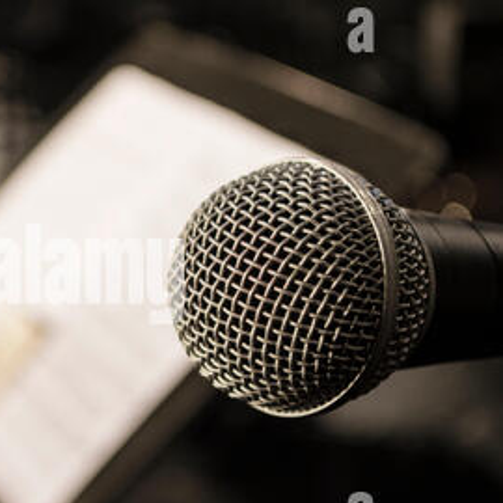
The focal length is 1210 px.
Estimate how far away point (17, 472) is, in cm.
33.3
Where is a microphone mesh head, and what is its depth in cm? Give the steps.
Position in the image: (299, 287)
Opposite edges: (172, 308), (429, 265)
Span in the image = sqrt((429 - 172)^2 + (308 - 265)^2) = 261 px
Real span ≈ 5.3 cm
Depth = focal length * real span / span in the image = 1210 * 5.3 / 261 = 24.6 cm
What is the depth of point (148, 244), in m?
0.341
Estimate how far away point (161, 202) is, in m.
0.343
